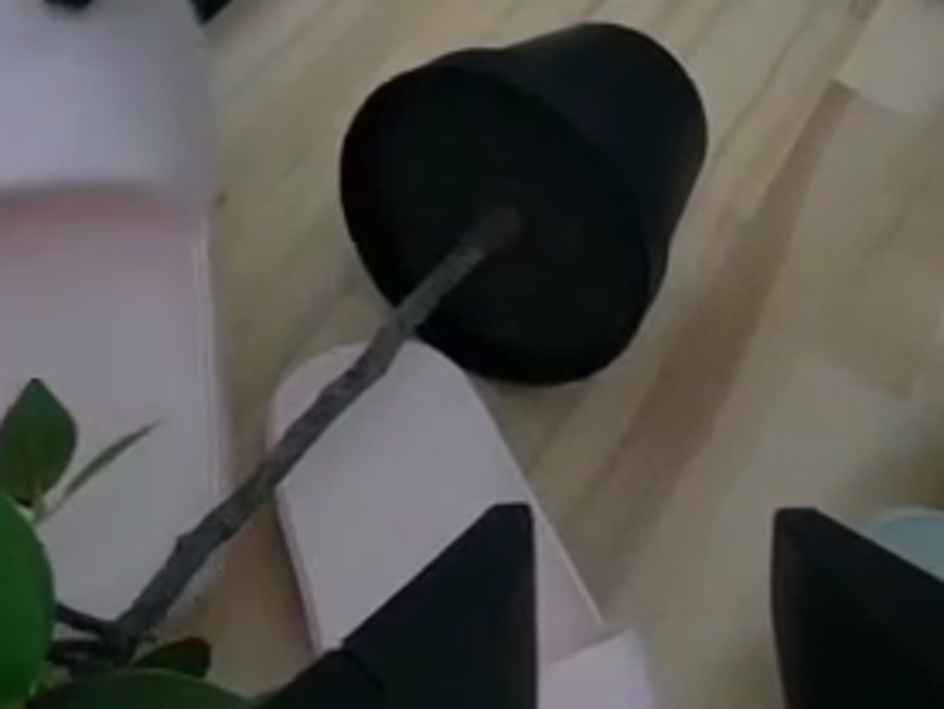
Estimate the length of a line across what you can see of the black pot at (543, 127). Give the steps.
Real size ≈ 11.7 cm
Edge pixels: (348, 134), (669, 238)
Apparent size = √((669 - 348)² + (238 - 134)²) = 337 px
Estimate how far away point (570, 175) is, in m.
0.352
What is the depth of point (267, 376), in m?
0.404
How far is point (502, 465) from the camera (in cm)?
37.6
